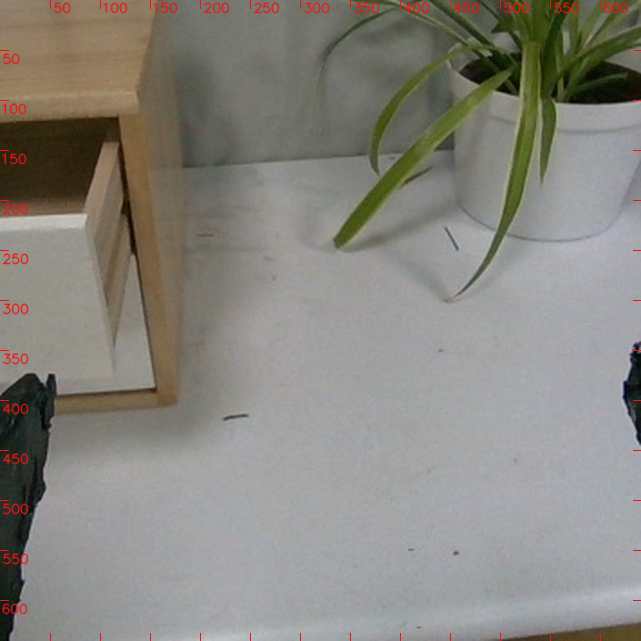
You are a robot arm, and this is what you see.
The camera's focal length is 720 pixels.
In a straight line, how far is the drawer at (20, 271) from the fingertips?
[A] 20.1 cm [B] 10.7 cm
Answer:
[A]
